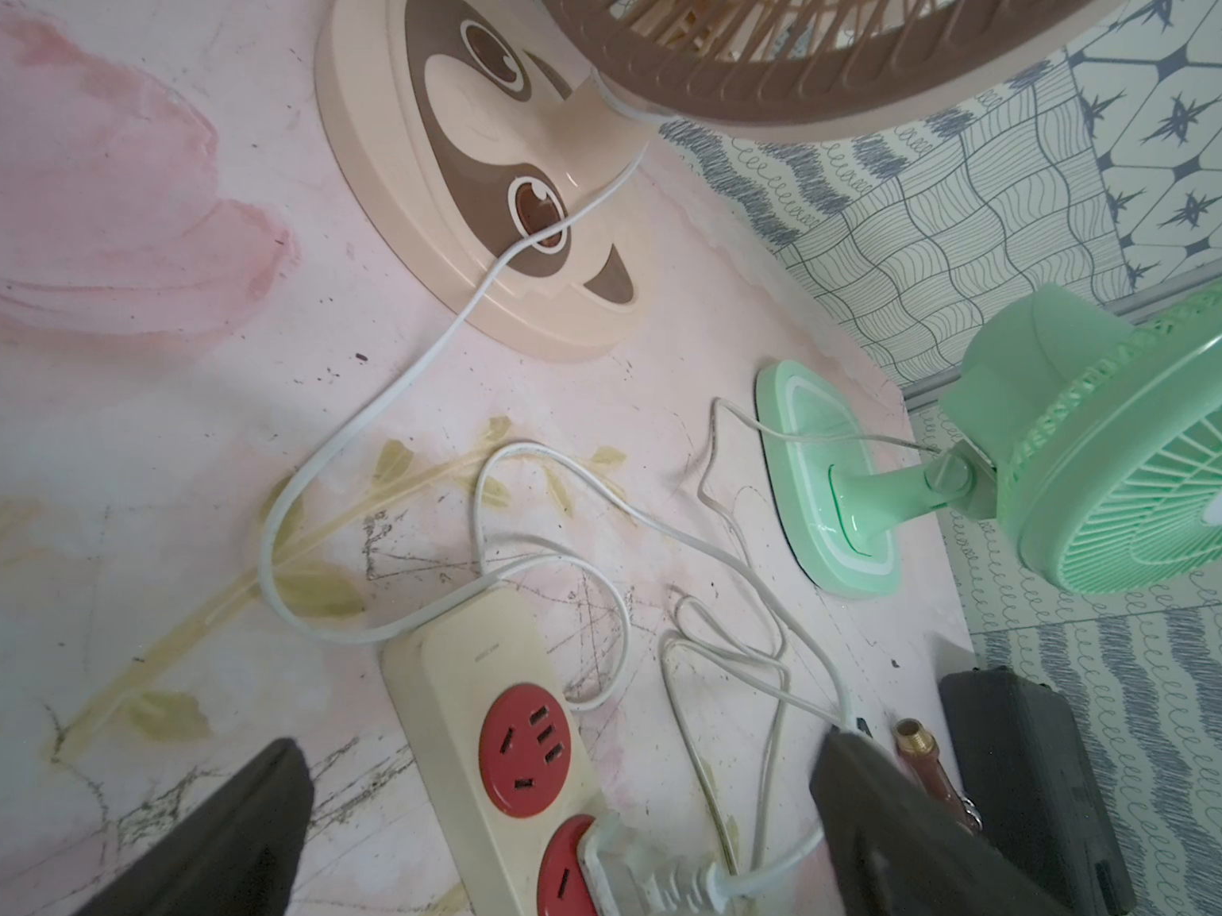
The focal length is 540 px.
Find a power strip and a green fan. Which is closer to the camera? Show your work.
Power strip: at (498, 768), depth: about 16.8 cm
Green fan: at (1149, 441), depth: about 26.2 cm
Compare the depths: 16.8 < 26.2
Closer: power strip
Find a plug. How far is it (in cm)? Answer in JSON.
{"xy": [641, 881], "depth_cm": 16.2}
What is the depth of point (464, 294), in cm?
24.6
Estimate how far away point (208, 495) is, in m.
0.165
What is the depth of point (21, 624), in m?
0.130
